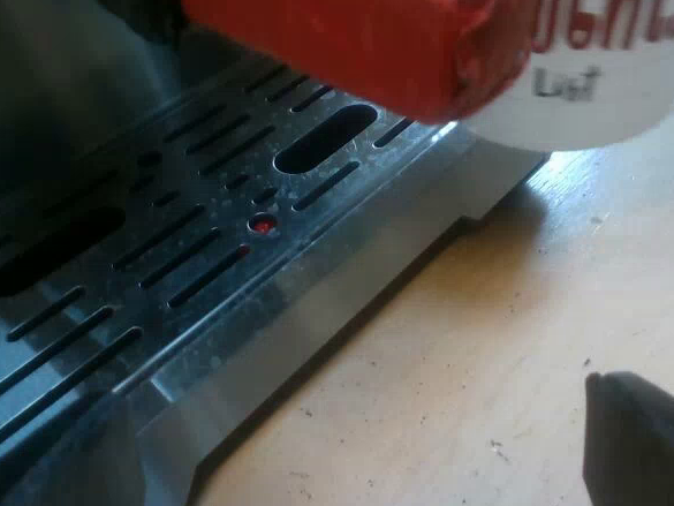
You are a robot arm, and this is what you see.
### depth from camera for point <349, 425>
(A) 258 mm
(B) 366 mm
A

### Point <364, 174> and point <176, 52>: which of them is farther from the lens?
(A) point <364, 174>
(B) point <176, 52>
B

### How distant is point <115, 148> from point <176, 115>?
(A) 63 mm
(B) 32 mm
B

